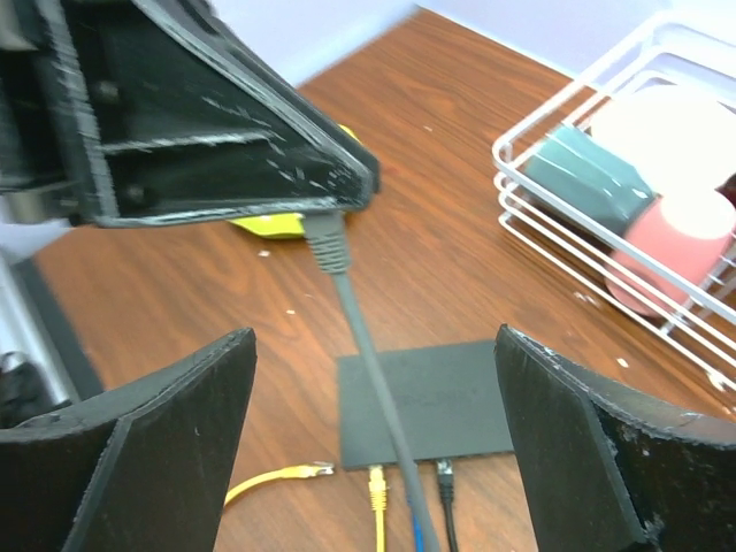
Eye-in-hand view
Of pixel (x=268, y=84) and pixel (x=587, y=20), the shallower in depth is pixel (x=268, y=84).
Comparing pixel (x=514, y=213) with pixel (x=12, y=230), the nearer to the camera is pixel (x=514, y=213).
The camera sees pixel (x=113, y=79) at a depth of 0.133 meters.
From where the picture was taken, pixel (x=454, y=159) is about 0.574 meters away.
The estimated distance from pixel (x=12, y=230) to pixel (x=454, y=159) is 0.570 meters.
The camera sees pixel (x=654, y=105) at a depth of 0.501 meters.
